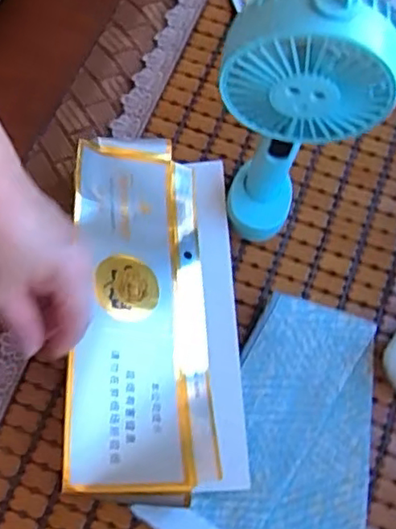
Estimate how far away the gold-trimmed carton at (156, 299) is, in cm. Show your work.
Opposite edges: (156, 139), (156, 501)
True span ≈ 28.6 cm
Span in the image = 501 - 139 = 362 px
Focal length ≈ 620 px
Depth = focal length · true span / span in the image = 620 · 28.6 / 362 = 49.0 cm
